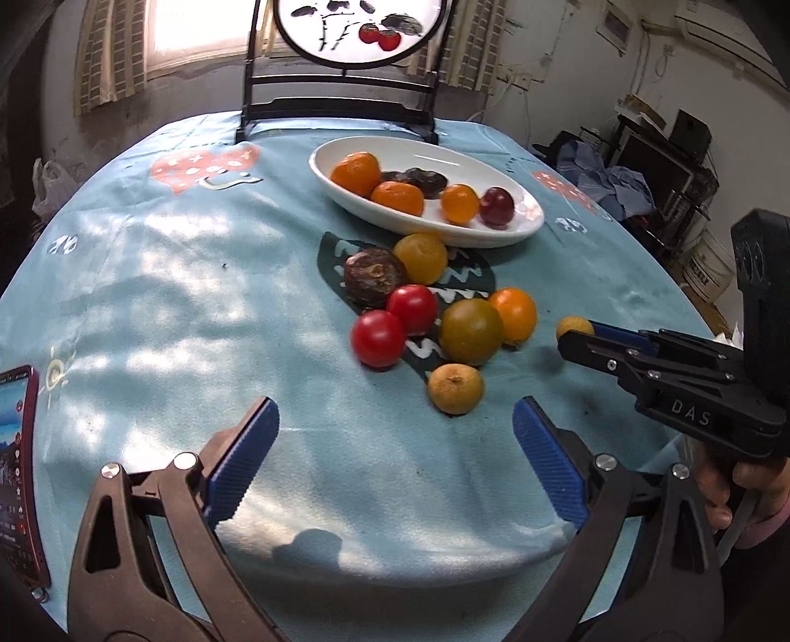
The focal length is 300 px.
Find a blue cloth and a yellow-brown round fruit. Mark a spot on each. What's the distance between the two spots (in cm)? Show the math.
Blue cloth: pixel (166, 301), depth ~ 16.4 cm
Yellow-brown round fruit: pixel (456, 388), depth ~ 14.0 cm
Offset across the image ~ 19.0 cm
Depth offset = 16.4 - 14.0 = 2.4 cm
Total distance = sqrt(offset across the image**2 + depth offset**2) = sqrt(19.0**2 + 2.4**2) = 19.2 cm
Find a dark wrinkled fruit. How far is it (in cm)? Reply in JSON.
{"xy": [374, 272], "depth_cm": 19.3}
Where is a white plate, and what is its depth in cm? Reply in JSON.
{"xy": [396, 154], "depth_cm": 37.2}
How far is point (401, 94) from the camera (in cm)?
96.4
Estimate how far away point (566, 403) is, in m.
0.17
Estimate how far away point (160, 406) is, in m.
0.12
